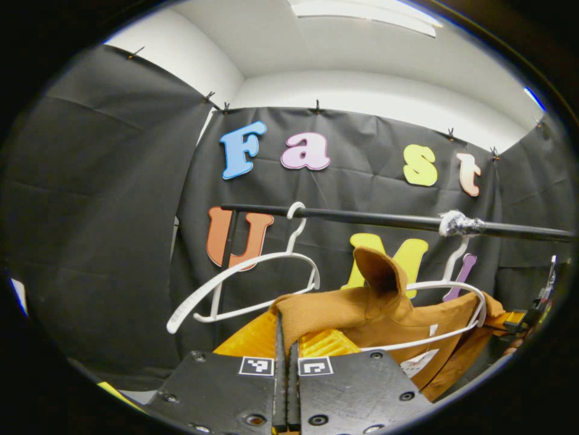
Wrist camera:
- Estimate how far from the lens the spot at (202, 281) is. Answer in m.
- Its depth is about 0.75 meters.
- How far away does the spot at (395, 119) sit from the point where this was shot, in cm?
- Close to 75 centimeters.
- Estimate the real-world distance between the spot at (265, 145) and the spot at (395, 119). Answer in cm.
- The distance is about 68 centimeters.
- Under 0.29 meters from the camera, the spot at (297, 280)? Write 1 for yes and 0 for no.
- 0
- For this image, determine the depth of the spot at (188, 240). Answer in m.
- 0.78 meters.
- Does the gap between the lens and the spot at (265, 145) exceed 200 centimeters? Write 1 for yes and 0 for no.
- 0
